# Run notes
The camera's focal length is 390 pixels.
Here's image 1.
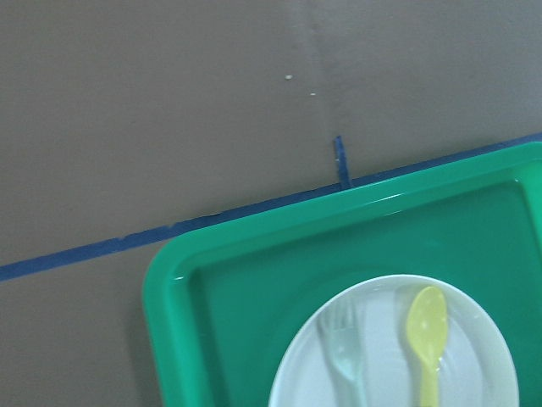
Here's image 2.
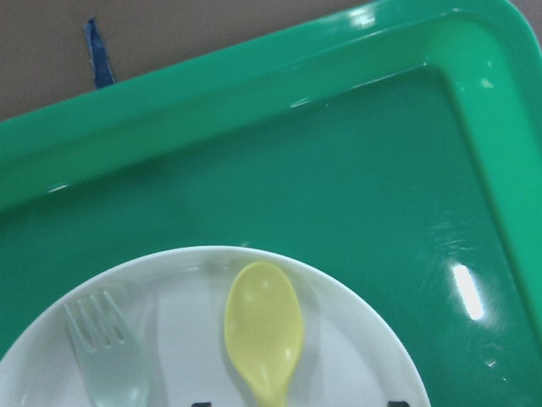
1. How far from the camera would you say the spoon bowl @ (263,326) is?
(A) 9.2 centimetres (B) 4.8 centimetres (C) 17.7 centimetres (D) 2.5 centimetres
C
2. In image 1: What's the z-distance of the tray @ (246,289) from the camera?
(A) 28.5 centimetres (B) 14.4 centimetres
A
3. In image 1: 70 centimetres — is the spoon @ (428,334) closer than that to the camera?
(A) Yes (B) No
A
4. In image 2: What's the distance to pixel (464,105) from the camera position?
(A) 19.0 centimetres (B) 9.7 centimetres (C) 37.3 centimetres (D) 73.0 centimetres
A
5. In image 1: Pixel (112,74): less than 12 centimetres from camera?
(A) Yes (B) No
B
